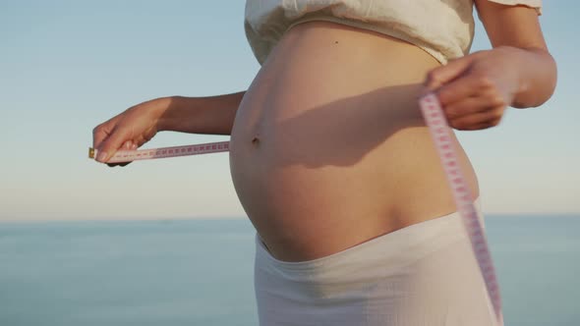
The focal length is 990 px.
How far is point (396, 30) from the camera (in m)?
1.15
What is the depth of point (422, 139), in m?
1.08
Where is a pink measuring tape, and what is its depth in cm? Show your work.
Location: (164, 152)
Edge pixels: (89, 157), (229, 146)
Apparent size = sqrt((229 - 89)^2 + (157 - 146)^2) = 140 px
Real size: about 19.0 cm
Distance from the camera = focal length * real size / apparent size = 990 * 19.0 / 140 = 134.4 cm
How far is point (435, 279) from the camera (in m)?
1.05
